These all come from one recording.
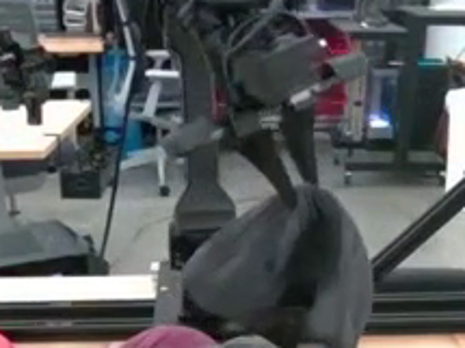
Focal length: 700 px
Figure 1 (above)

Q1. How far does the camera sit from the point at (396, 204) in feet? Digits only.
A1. 12.3

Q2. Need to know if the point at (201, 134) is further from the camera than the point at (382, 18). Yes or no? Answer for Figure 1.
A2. No.

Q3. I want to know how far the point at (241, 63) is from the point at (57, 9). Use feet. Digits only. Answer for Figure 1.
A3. 11.4

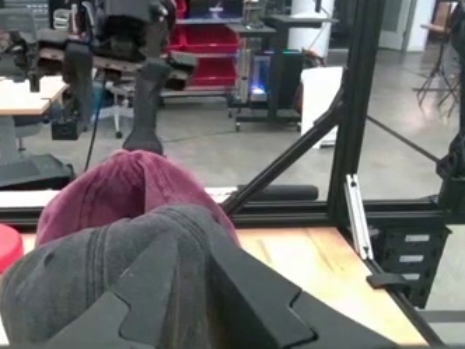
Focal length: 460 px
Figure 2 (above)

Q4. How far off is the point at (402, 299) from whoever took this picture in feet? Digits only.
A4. 2.3

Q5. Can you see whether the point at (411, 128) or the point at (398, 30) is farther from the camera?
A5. point at (398, 30)

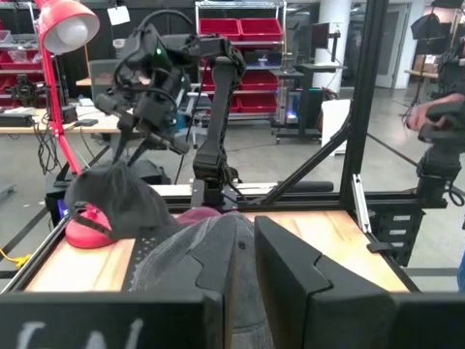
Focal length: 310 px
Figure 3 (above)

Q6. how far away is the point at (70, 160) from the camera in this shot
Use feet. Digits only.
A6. 2.5

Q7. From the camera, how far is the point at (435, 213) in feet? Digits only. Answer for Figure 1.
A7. 2.6

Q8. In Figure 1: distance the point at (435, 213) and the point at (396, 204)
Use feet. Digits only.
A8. 9.9

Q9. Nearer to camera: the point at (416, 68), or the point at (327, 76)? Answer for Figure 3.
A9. point at (327, 76)

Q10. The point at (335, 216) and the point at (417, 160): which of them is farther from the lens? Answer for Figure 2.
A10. point at (417, 160)

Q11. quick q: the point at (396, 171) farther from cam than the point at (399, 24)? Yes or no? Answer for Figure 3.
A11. No.

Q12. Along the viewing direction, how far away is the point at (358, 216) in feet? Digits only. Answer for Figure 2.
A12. 2.8

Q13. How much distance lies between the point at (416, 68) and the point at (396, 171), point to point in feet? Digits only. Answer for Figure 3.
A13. 7.7

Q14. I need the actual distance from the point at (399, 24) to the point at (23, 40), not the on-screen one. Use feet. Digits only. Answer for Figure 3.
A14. 16.9

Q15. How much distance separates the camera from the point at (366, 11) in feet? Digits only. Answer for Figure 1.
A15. 12.8

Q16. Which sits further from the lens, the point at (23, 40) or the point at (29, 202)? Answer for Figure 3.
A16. point at (23, 40)

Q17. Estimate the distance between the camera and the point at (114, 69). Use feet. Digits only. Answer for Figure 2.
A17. 1.7

